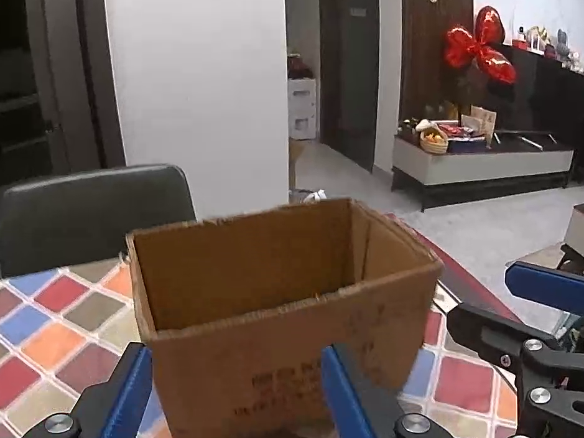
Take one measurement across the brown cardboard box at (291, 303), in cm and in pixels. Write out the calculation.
Real size ≈ 20.2 cm
Opposite edges: (272, 210), (315, 420)
Apparent size = √((315 - 272)² + (420 - 210)²) = 214 px
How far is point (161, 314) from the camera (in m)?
0.383
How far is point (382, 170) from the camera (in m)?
2.595
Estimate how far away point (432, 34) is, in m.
1.929
